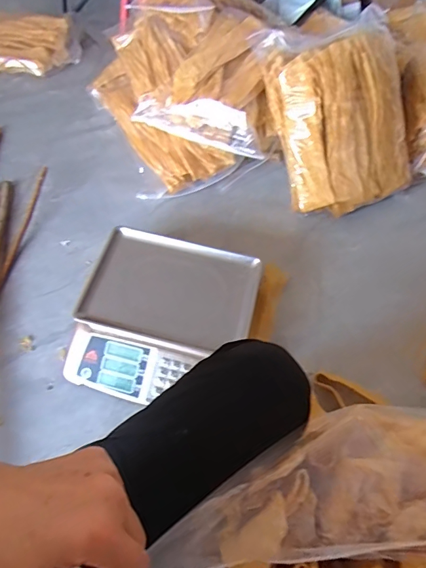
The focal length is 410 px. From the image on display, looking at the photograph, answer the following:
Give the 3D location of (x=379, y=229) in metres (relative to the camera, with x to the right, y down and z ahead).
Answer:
(0.440, -0.144, 1.090)

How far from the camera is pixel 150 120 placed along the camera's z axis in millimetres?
1070

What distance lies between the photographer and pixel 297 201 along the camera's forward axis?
1.075 metres

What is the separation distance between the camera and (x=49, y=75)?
51.22 inches

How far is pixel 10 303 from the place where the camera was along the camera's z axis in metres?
0.924

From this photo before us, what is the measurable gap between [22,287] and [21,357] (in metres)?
0.175

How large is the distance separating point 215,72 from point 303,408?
0.897m

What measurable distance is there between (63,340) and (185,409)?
1.841ft

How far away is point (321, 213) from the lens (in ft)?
3.537

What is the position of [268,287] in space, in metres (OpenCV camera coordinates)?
(0.125, 0.008, 0.933)

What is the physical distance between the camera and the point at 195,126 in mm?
1043

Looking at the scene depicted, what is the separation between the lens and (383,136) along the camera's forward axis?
1005 mm

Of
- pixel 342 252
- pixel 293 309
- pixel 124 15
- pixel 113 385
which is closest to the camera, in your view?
pixel 113 385

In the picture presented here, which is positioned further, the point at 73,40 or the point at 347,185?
the point at 73,40

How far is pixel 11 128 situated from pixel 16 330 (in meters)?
0.683

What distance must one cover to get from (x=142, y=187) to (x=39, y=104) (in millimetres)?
513

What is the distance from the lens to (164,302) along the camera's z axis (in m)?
0.830

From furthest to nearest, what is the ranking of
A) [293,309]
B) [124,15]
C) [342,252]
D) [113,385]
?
[124,15] > [342,252] > [293,309] > [113,385]

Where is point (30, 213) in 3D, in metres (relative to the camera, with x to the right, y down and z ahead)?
(-0.457, -0.176, 1.035)

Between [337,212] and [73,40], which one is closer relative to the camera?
[337,212]

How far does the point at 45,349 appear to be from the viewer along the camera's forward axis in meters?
0.872

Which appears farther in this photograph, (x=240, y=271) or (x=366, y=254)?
(x=366, y=254)

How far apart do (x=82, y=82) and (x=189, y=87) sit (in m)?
0.515
